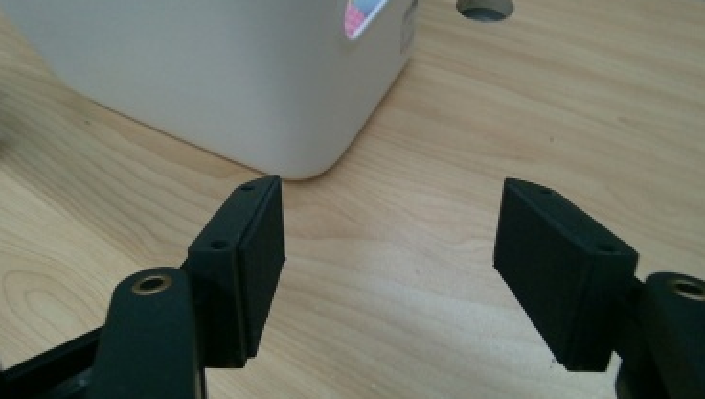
Q: Depth comparison between the surface at (23, 352) and the surface at (33, 386): which is farther?
[A] the surface at (33, 386) [B] the surface at (23, 352)
A: [B]
Q: Depth comparison between the surface at (159, 23) and the surface at (62, 89): which is farther?
[A] the surface at (159, 23) [B] the surface at (62, 89)
A: [B]
Q: Depth comparison between the surface at (221, 380) and the surface at (401, 244): which is farther?
[A] the surface at (401, 244) [B] the surface at (221, 380)
A: [A]
Q: distance the surface at (221, 380) and the surface at (33, 252)
[A] 67.3 cm [B] 31.8 cm [C] 15.0 cm
A: [C]
Q: Quick one: depth of the surface at (33, 252)?
[A] 12.1 cm [B] 25.4 cm
A: [B]
Q: Measure the straight-line distance from the surface at (62, 89) to the surface at (401, 244).
[A] 17.9 cm [B] 30.2 cm [C] 10.6 cm
A: [B]
Q: Determine the distance from the surface at (23, 352) to the surface at (159, 23).
[A] 18.4 cm [B] 8.6 cm
A: [A]
